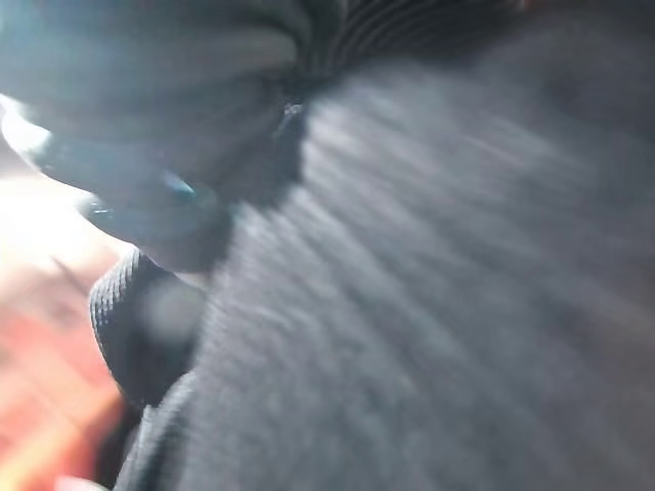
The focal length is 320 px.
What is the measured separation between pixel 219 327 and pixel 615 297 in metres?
0.069

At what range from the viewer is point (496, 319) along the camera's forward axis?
0.056 meters

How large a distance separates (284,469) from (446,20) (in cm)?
10.1

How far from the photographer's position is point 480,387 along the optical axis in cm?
5.3

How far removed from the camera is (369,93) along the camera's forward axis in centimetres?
6.7

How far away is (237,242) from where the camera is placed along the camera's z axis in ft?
0.234

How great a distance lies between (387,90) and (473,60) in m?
0.017

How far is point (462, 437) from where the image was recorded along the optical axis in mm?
51

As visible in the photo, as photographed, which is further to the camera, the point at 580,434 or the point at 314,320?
the point at 314,320

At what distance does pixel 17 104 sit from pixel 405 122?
0.078 m

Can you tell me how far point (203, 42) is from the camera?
6.0 centimetres

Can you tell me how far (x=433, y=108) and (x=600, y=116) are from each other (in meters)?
0.026

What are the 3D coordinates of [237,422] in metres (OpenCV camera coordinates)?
(-0.015, 0.033, 0.066)

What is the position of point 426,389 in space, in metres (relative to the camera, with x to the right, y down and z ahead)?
(0.020, 0.022, 0.056)

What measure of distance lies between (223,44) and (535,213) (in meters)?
0.062

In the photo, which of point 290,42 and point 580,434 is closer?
point 580,434

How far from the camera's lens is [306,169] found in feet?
0.214

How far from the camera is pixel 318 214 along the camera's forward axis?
0.202 ft

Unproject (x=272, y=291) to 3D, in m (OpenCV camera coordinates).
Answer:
(-0.007, 0.006, 0.062)

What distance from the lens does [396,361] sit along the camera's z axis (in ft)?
0.194
